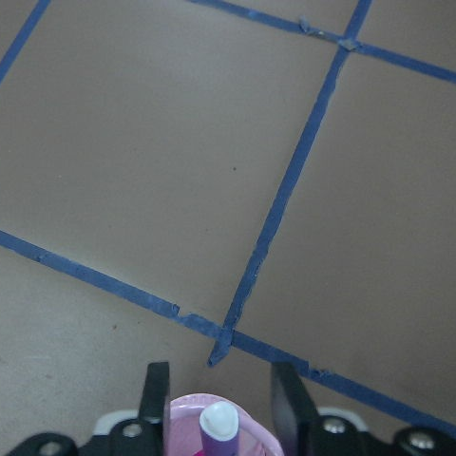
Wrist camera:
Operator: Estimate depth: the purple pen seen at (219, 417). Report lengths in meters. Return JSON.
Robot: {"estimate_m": 0.170}
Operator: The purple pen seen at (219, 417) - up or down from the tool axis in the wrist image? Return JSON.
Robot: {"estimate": "down"}
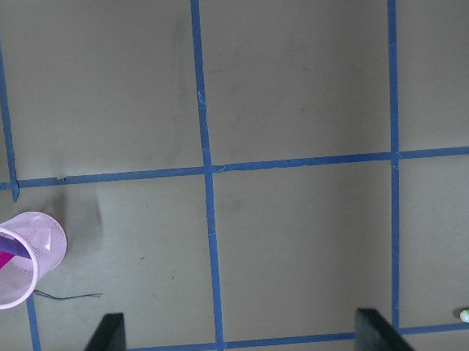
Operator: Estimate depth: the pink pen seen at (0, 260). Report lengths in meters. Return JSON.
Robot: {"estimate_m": 0.414}
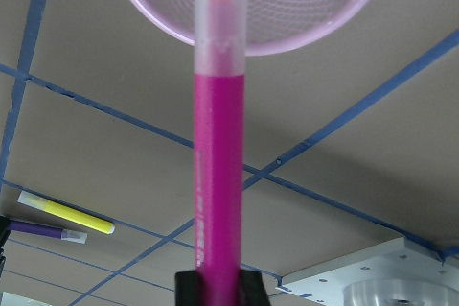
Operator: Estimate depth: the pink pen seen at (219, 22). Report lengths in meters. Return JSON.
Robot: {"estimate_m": 0.123}
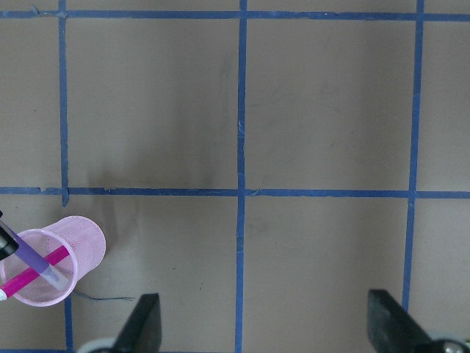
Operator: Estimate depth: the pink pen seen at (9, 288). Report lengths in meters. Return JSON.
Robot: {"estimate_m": 0.364}
